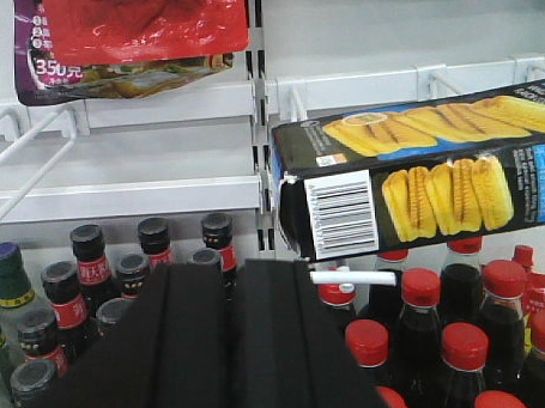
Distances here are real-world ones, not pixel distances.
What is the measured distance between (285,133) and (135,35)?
199mm

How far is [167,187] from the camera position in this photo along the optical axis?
0.566 m

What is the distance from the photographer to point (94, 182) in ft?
1.894

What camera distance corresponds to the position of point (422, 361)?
0.503 meters

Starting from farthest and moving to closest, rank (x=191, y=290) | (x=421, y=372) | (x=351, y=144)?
1. (x=421, y=372)
2. (x=351, y=144)
3. (x=191, y=290)

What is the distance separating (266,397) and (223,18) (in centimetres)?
38.1

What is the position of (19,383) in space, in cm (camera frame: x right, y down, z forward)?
(-18.7, 13.2, 43.9)

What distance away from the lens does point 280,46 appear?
534 millimetres

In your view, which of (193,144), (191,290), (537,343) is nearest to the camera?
(191,290)

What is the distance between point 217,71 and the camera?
47.1cm

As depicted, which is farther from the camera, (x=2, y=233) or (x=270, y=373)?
(x=2, y=233)

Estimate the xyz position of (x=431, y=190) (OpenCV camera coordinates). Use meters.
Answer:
(0.059, -0.005, 0.224)

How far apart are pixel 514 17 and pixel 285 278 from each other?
51.3cm

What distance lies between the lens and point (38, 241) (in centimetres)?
61.3

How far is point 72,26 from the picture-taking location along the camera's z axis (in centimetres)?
41.2

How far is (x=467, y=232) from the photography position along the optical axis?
0.229 m

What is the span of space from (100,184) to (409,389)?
33.6cm

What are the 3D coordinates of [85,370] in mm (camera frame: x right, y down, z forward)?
(-25, 22, 80)

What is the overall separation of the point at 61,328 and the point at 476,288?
0.375 metres

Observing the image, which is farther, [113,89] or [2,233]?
[2,233]

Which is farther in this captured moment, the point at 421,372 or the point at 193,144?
the point at 193,144

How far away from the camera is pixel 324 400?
0.258 ft

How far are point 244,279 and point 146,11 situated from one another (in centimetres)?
35.2
